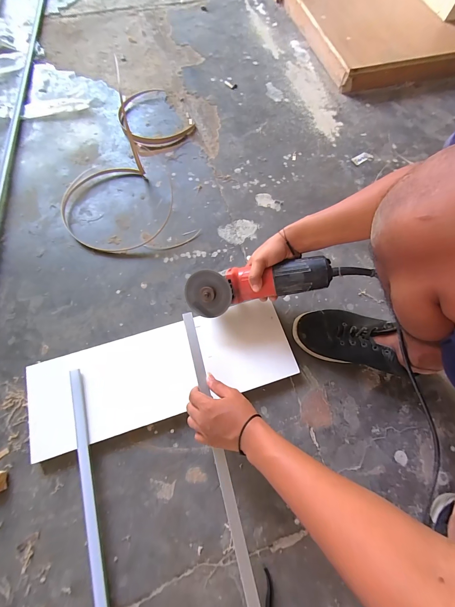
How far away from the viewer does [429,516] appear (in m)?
0.44

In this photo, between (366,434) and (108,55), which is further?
(108,55)

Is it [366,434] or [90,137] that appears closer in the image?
[366,434]

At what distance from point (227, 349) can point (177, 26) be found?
1.16 metres

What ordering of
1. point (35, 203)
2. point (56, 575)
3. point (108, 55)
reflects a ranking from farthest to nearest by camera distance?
point (108, 55) → point (35, 203) → point (56, 575)

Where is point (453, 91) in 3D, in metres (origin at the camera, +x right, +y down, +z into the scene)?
(0.745, -0.696, 0.859)

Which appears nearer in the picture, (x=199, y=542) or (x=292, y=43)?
(x=199, y=542)

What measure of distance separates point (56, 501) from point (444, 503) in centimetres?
66.1

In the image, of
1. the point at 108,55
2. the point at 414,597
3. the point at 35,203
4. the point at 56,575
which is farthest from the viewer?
the point at 108,55

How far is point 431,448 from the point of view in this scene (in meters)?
0.48

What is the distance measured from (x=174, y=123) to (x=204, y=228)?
1.256ft

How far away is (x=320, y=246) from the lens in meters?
0.46

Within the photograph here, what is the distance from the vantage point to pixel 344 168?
0.73m

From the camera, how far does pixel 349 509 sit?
0.792 feet

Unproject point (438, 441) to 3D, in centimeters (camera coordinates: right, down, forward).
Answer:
(39.5, 25.9, 49.0)

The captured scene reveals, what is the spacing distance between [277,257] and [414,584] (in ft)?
1.30

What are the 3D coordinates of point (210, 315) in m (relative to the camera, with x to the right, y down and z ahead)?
(-0.032, 0.023, 0.494)

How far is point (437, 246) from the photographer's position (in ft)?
0.67

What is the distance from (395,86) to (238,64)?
0.51 m

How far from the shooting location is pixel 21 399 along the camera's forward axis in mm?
501

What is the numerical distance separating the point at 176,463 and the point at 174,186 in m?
0.64

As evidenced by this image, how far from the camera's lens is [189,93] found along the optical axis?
81.2 centimetres

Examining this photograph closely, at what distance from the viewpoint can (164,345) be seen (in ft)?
1.75
